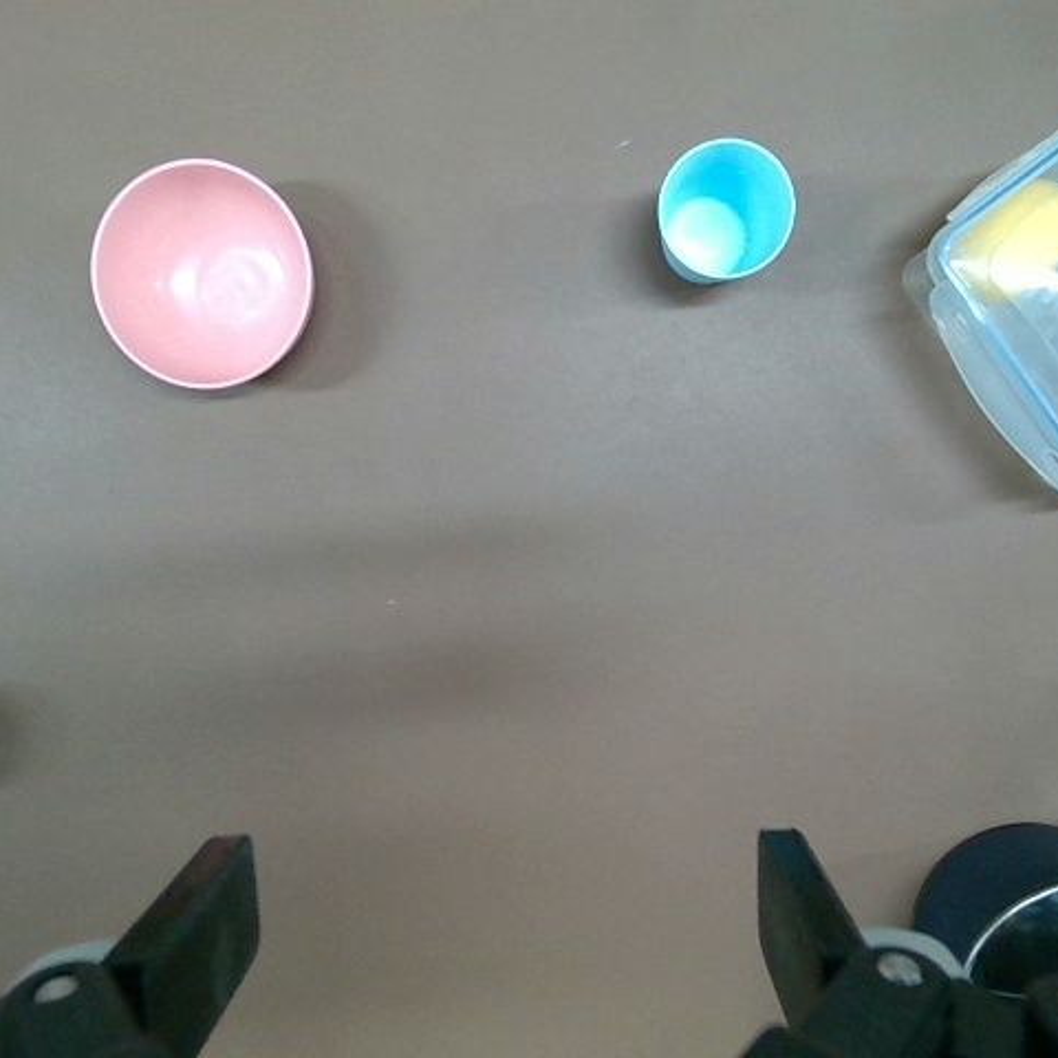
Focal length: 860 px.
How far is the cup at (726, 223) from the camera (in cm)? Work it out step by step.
Real size ≈ 8.4 cm
Edge pixels: (726, 139), (726, 281)
Size in pixels = 281 - 139 = 142 px
Depth = focal length · real size / size in pixels = 860 · 8.4 / 142 = 50.9 cm
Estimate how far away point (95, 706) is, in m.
0.602
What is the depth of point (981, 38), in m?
0.534
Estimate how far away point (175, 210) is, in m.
0.535
